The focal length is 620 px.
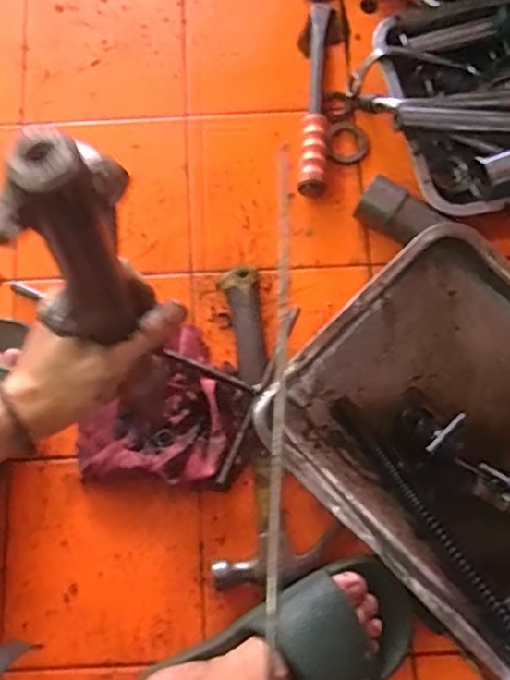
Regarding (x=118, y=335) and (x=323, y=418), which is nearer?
(x=118, y=335)

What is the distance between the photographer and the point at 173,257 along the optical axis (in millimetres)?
708

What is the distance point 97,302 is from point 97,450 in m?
0.32

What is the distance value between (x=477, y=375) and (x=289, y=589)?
290 millimetres

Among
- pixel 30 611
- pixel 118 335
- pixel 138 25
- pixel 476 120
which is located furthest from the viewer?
pixel 138 25

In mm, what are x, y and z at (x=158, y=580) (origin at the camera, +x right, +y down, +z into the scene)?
(-97, 242, 619)

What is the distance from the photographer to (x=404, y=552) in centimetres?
62.3

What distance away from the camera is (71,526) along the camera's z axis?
62.8 cm

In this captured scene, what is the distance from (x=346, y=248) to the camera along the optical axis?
71.7 centimetres

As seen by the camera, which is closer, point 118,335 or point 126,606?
point 118,335

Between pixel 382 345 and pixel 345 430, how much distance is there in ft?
0.32

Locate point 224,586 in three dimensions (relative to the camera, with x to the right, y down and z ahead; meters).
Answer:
(-0.030, 0.240, 0.605)

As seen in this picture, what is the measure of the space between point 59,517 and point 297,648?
266mm

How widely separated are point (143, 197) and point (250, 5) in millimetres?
297

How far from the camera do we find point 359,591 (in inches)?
23.05

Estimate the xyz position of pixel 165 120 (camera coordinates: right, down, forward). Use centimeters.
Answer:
(-10.9, -26.8, 75.2)

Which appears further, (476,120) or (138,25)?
(138,25)

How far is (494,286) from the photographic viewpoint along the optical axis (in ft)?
2.15

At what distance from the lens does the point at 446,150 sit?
0.74 m

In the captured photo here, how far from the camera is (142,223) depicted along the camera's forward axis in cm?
71.5

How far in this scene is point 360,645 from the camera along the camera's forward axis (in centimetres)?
56.4

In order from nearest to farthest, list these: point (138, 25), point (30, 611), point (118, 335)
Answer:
point (118, 335) < point (30, 611) < point (138, 25)

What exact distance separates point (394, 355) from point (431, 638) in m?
0.28
